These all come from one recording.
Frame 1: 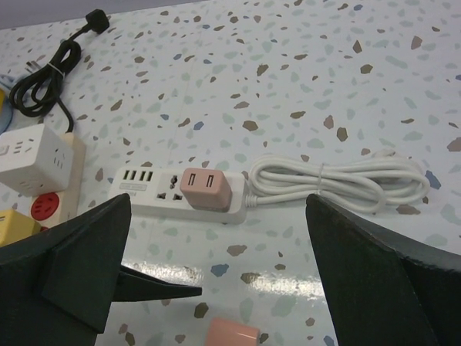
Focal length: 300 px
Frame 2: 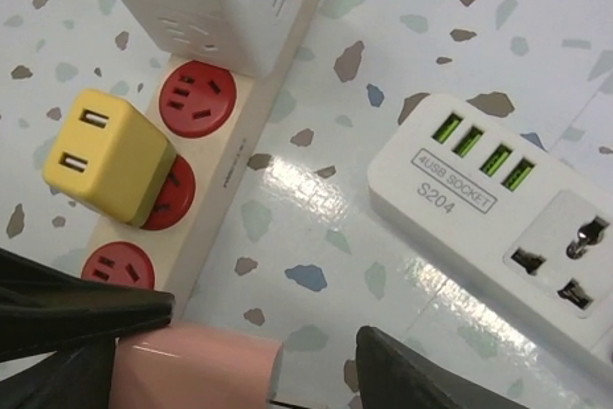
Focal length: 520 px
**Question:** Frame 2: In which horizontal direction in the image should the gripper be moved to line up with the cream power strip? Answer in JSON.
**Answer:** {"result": "right"}

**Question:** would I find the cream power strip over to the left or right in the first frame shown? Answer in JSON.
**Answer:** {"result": "left"}

